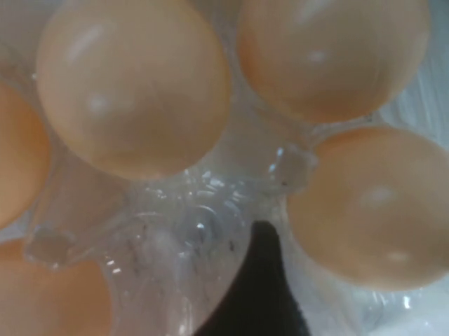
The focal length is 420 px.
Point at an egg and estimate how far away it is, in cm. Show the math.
Position in the image: (135, 77)
Edge pixels: (38, 89), (230, 89)
Span in the image = 230 - 38 = 192 px
True span ≈ 4.3 cm
Depth = focal length * true span / span in the image = 420 * 4.3 / 192 = 9.4 cm
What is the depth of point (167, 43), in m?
0.088
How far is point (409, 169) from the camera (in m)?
0.100
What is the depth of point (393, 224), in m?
0.099
